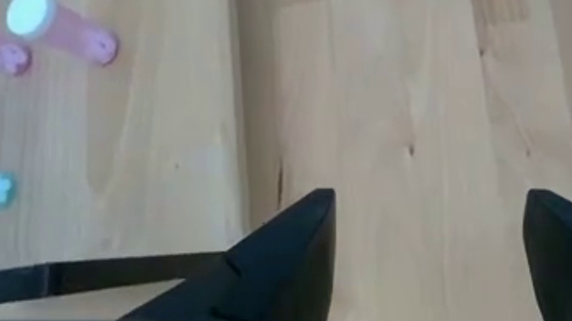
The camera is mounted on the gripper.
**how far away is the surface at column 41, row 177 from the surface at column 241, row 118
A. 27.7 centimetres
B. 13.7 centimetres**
B

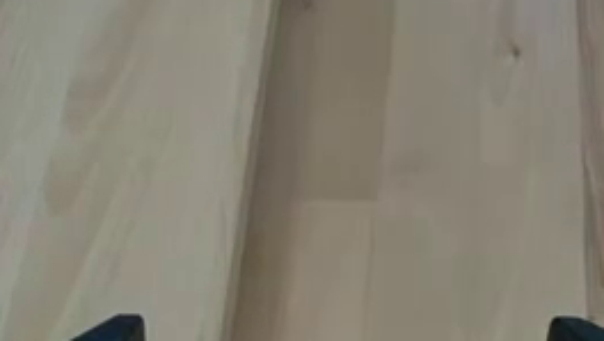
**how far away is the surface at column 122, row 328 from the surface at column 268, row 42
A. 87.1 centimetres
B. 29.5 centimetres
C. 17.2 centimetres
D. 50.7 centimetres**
B

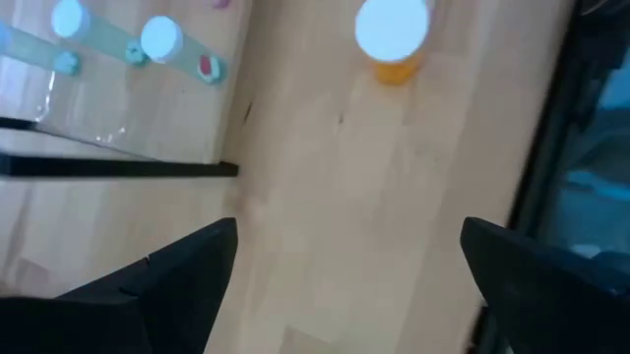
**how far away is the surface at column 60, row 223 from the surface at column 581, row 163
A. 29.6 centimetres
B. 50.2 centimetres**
B

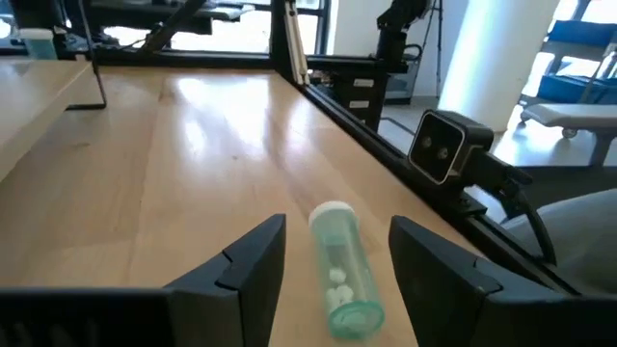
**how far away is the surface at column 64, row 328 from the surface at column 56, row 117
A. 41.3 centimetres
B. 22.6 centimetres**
B

